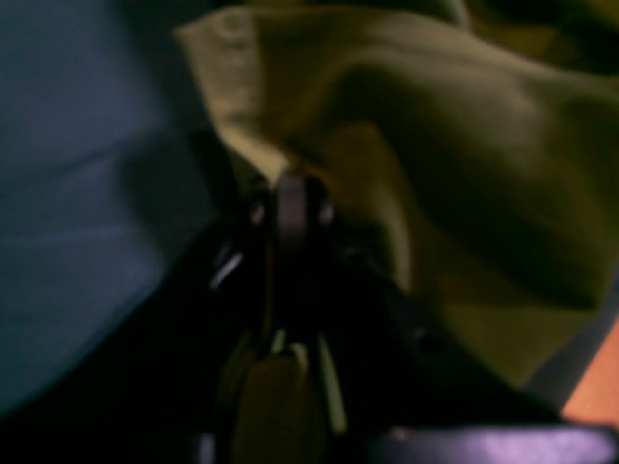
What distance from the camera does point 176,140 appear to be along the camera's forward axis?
0.393 feet

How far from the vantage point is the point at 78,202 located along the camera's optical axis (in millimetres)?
107

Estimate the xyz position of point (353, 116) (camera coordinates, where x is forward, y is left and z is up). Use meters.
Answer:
(0.129, -0.016, 0.042)

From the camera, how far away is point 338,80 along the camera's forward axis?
0.126 m

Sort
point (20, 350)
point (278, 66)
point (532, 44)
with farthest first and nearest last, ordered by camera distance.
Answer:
point (532, 44)
point (278, 66)
point (20, 350)

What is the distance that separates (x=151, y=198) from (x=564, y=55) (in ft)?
0.683

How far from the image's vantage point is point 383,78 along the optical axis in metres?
0.127

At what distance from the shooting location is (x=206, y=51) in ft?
0.395

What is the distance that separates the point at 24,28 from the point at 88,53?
1.9cm

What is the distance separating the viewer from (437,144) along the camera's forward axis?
137 mm

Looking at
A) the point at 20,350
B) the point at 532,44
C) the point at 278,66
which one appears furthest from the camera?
the point at 532,44

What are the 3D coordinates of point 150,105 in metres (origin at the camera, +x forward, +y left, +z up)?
(0.117, 0.055, 0.044)

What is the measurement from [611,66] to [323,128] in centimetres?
16.8

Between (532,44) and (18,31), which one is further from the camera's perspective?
(532,44)

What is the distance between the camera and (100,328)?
0.107 m

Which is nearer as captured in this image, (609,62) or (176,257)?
(176,257)

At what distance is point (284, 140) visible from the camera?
12.5 cm

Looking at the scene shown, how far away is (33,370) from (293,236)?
89mm

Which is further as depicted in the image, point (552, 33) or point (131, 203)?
point (552, 33)

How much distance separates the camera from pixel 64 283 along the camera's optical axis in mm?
104

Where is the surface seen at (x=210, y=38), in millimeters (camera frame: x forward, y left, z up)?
(121, 35, 68)
